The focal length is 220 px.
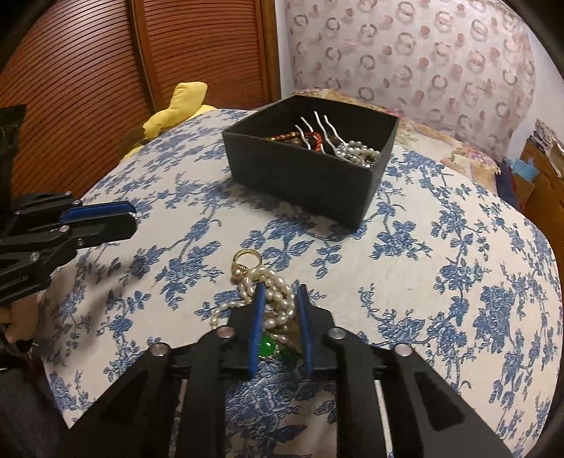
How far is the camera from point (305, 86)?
1.826 m

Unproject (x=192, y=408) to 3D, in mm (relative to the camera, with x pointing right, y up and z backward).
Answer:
(-24, -46, -41)

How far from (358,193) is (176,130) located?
1.176ft

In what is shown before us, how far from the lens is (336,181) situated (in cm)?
13.8

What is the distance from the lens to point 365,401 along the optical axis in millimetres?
45

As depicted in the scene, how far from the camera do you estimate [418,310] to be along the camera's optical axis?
0.385 ft

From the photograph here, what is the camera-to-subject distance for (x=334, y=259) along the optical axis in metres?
0.148

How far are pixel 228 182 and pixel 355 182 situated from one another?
13.2cm

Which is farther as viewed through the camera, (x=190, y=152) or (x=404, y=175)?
(x=190, y=152)

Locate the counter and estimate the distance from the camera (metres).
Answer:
(441, 282), 0.126 metres

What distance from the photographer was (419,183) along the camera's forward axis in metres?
0.195

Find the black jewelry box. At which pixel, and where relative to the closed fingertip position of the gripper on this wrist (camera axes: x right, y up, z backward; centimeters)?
(310,175), offset (2.0, 8.0, -1.8)

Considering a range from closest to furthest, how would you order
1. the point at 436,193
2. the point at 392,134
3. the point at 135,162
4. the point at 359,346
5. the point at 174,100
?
the point at 359,346 → the point at 392,134 → the point at 436,193 → the point at 135,162 → the point at 174,100

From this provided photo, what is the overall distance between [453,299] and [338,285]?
0.299 ft

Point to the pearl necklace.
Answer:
(271, 299)

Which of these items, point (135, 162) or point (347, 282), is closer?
point (347, 282)

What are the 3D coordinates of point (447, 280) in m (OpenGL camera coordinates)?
(0.125, -0.032, -0.126)

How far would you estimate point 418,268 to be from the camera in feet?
0.445

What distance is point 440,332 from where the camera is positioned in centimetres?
10.4

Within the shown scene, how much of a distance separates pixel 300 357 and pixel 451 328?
0.345 feet
